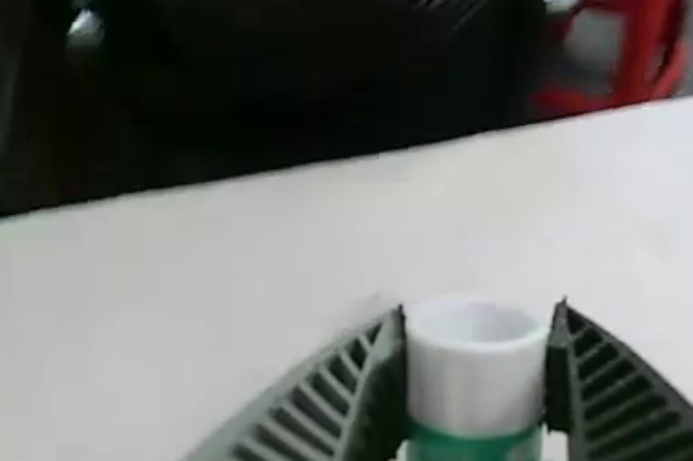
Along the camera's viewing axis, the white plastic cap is 4.6 inches out.
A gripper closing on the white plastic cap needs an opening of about 0.8 inches.
